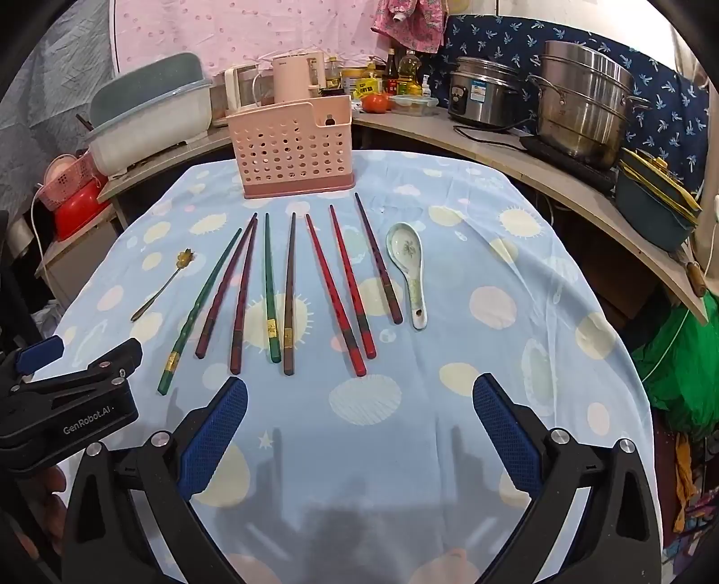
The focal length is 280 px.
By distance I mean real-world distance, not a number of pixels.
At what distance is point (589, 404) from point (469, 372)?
11.4 cm

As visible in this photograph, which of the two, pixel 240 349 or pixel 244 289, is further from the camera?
pixel 244 289

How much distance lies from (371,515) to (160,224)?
49.5cm

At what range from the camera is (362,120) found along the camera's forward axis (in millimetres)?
731

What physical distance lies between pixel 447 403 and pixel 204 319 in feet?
0.73

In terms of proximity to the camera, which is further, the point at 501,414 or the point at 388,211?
the point at 388,211

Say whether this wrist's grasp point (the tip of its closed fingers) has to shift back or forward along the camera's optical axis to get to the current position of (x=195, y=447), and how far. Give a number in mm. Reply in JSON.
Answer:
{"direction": "back", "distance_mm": 66}

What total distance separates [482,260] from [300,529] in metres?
0.29

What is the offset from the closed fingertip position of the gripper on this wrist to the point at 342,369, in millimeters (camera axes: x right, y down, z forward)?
(-15, 13, 72)

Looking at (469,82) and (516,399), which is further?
(469,82)

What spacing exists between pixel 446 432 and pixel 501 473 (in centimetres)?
4.9

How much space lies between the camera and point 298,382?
19.3cm

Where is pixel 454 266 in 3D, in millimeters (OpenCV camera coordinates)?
(95, -37, 274)

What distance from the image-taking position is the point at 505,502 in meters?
0.12

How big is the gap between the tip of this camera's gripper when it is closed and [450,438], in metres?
0.08

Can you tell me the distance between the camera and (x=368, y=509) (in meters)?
0.13

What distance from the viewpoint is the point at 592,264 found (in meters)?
0.48

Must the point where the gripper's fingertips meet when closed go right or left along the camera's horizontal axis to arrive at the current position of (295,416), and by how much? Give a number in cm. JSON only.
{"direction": "left", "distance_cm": 4.6}

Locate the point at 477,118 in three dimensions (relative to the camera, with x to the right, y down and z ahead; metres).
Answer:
(0.382, -0.611, 0.721)

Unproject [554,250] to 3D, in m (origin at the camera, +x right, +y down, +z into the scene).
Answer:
(0.244, -0.066, 0.287)

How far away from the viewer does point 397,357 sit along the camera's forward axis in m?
0.21

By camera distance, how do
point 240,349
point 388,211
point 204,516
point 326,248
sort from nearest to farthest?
point 204,516
point 240,349
point 326,248
point 388,211

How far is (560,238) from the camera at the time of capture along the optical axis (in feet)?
1.71

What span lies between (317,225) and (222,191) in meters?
0.25

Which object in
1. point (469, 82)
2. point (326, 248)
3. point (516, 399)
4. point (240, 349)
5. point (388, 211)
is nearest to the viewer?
point (516, 399)

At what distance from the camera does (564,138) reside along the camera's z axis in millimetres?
464

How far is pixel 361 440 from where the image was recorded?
0.16 metres
